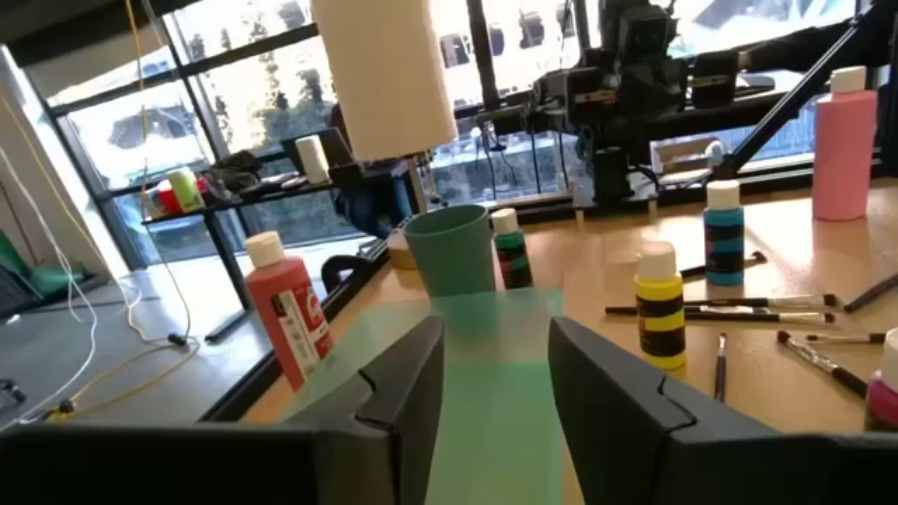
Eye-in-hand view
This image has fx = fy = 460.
left or right of the jaws: the blue bottle at (x=724, y=216)
1: right
2: left
1
Checking alignment with the white cap at (x=263, y=244): does the arm go left or right?
1: left
2: right
1
